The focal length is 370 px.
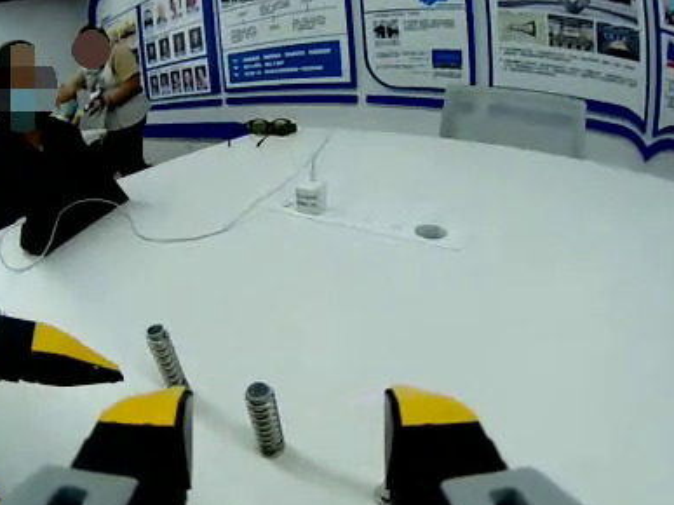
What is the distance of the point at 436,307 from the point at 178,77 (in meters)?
3.38

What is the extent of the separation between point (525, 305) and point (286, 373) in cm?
22.1

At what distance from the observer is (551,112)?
0.81 m

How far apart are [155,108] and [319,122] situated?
196.6cm

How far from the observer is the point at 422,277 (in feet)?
1.18

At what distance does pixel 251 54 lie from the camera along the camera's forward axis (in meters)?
2.39

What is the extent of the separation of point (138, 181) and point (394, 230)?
56.3 cm

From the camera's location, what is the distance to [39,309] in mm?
301

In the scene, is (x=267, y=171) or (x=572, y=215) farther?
(x=267, y=171)

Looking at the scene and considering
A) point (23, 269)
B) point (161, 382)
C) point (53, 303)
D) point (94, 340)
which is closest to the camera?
point (161, 382)

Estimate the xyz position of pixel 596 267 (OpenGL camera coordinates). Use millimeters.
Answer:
(308, -25, -353)

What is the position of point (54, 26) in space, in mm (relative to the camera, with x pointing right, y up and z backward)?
(-3337, 2690, -2786)

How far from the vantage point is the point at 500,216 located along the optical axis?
485mm

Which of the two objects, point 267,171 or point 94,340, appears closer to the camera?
point 94,340

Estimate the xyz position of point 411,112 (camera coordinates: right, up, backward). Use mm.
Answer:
(472, 836, -2077)

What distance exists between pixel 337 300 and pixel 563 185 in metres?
0.54

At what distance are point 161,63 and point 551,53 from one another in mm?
3245

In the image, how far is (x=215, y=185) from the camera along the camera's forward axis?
0.64 m

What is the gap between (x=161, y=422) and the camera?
77 millimetres

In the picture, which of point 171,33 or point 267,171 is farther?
point 171,33

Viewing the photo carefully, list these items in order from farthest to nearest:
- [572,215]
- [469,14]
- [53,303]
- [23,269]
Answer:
[469,14] → [572,215] → [23,269] → [53,303]

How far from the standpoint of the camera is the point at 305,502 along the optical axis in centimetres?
16.6

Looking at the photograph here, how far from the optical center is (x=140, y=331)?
0.29 meters
